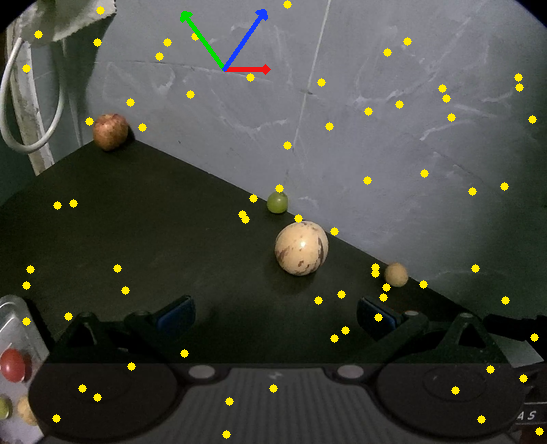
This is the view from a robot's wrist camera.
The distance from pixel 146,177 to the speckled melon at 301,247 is 0.236 meters.
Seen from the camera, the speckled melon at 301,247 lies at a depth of 0.220 meters.
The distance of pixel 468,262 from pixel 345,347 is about 0.172 meters.
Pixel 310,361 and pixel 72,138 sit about 0.750 meters from each other.
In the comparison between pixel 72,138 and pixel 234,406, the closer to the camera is pixel 234,406.
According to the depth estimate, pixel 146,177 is 0.309 meters from the camera.
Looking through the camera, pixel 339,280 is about 0.255 meters away.
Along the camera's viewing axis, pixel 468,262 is 0.227 meters out.
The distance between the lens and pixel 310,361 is 0.194 meters.
